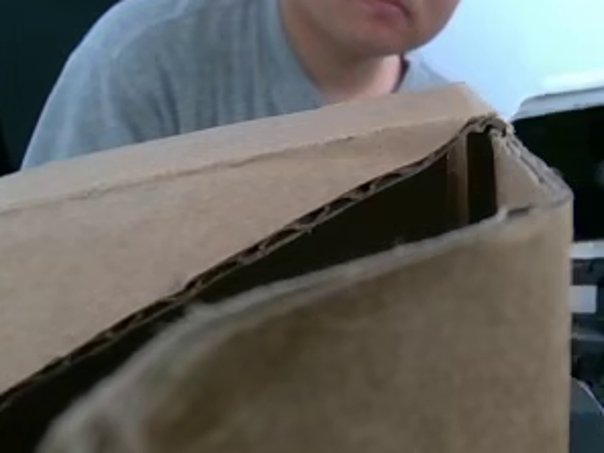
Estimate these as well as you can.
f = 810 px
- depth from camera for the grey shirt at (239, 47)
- Approx. 32.6 inches
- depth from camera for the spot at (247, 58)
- Approx. 32.6 inches
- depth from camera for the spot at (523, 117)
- Approx. 9.2 inches
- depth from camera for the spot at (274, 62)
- Approx. 32.5 inches
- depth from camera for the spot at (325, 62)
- Approx. 32.1 inches
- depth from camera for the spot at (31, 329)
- Approx. 2.5 inches
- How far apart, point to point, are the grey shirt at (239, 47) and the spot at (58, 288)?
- Approx. 30.9 inches
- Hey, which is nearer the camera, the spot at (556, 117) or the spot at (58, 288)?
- The spot at (58, 288)
